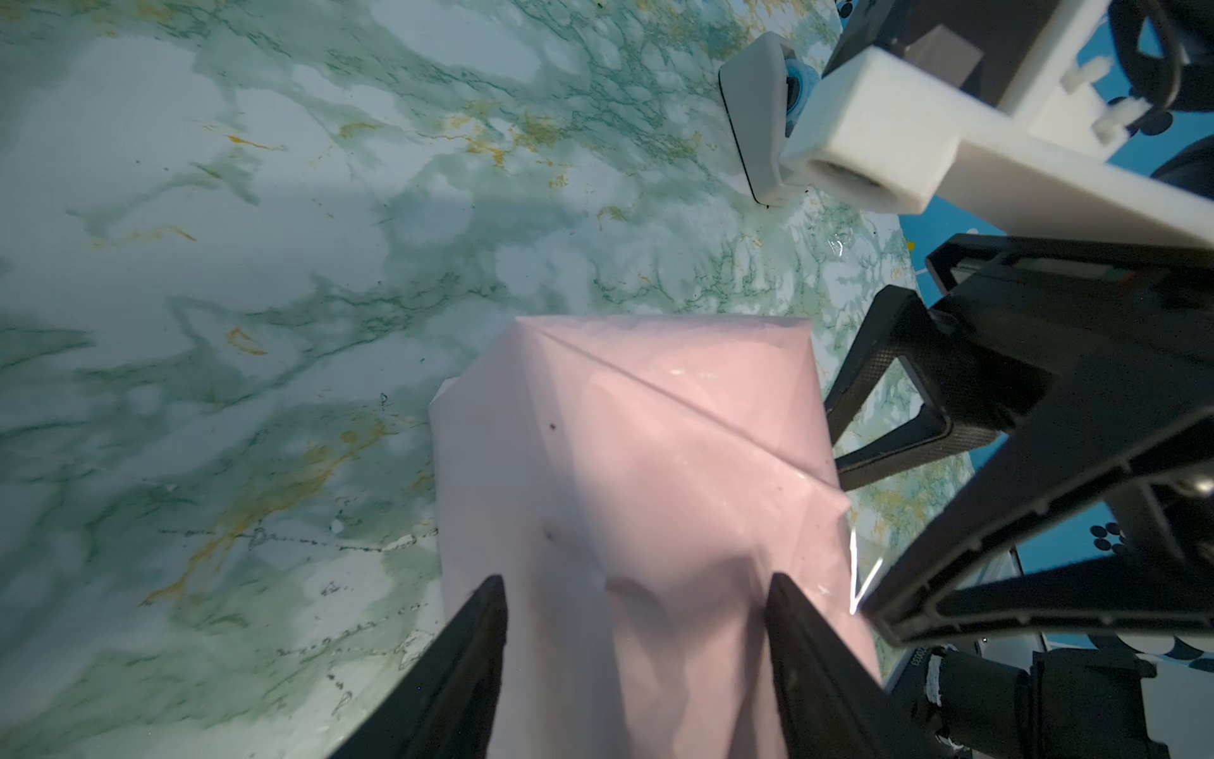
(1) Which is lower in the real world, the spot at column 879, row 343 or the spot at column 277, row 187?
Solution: the spot at column 277, row 187
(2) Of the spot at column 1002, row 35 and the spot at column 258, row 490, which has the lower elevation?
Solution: the spot at column 258, row 490
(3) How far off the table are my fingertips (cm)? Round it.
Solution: 11 centimeters
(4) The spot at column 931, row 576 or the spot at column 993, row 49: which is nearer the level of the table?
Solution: the spot at column 931, row 576
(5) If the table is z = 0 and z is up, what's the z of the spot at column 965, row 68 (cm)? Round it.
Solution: 18 centimeters
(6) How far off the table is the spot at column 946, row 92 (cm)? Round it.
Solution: 18 centimeters
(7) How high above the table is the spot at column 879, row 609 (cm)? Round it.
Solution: 14 centimeters
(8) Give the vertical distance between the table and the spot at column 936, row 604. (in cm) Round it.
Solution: 15 centimeters
